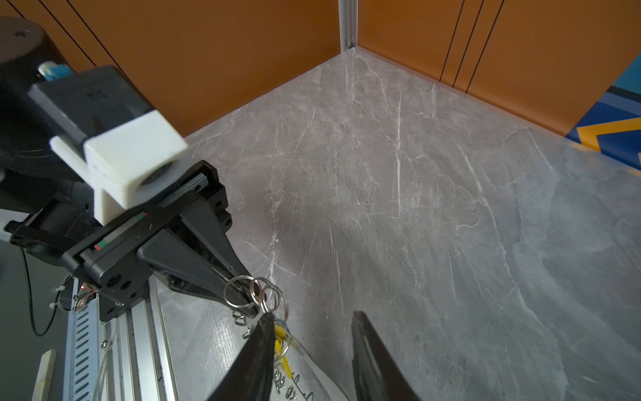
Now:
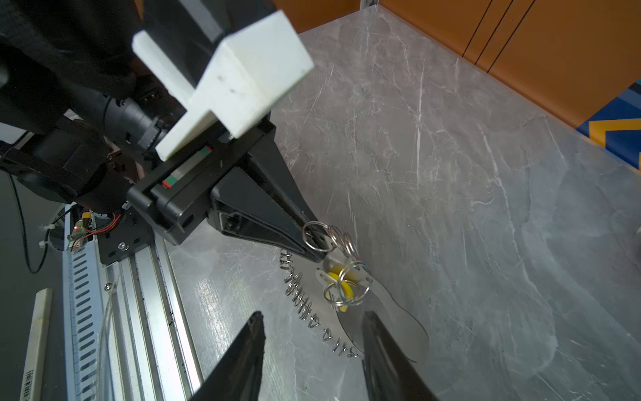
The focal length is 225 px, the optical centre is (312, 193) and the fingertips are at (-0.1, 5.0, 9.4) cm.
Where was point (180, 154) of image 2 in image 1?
[116, 220]
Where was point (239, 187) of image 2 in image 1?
[163, 247]
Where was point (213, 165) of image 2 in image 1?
[142, 229]
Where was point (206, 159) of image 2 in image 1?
[137, 223]
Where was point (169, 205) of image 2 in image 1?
[93, 267]
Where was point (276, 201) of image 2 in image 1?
[206, 257]
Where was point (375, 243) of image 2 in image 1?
[357, 278]
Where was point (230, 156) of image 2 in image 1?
[161, 219]
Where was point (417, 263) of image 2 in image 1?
[402, 297]
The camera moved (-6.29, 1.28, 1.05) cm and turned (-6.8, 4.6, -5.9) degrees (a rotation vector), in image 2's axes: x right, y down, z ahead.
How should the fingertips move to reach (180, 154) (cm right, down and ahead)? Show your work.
Match in image 1: (116, 220)
Lens distortion: small
Without the rotation = (116, 220) rotated by (6.8, -4.6, 5.9) degrees = (82, 171)
Parallax in x = 82 - 180 = -98 px
Pixels from centre = 82 - 312 = -230 px
Depth = (focal length · move right - pixels from centre · move ahead) / parallax = (225 · (-6.29) - (-230) · 1.05) / (-98) = (-1415.25 - (-241.5)) / (-98) = -1173.75 / (-98) = 12.0 cm
Right of the camera ≈ -7.0 cm
Down from the camera ≈ -1.9 cm
From the fingertips = (right, down, depth) - fingertips = (-7.0, -1.9, 12.0) - (-0.1, 5.0, 9.4) = (-6.9, -6.9, 2.6) cm
Would the fingertips close on that exact spot? no
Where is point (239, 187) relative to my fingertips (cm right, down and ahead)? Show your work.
Match in image 1: (163, 247)
Lens distortion: small
Without the rotation = (163, 247) rotated by (6.8, -4.6, 5.9) degrees = (135, 205)
Parallax in x = 135 - 239 = -104 px
Pixels from centre = 135 - 312 = -177 px
Depth = (focal length · move right - pixels from centre · move ahead) / parallax = (225 · (-6.29) - (-177) · 1.05) / (-104) = (-1415.25 - (-185.85)) / (-104) = -1229.4 / (-104) = 11.8 cm
Right of the camera = (x - centre x) · depth / focal length = (239 - 312) · 11.8 / 225 = -3.8 cm
Down from the camera = (y - centre y) · depth / focal length = (187 - 193) · 11.8 / 225 = -0.3 cm
From the fingertips = (right, down, depth) - fingertips = (-3.8, -0.3, 11.8) - (-0.1, 5.0, 9.4) = (-3.7, -5.3, 2.4) cm
Would the fingertips close on that exact spot? no
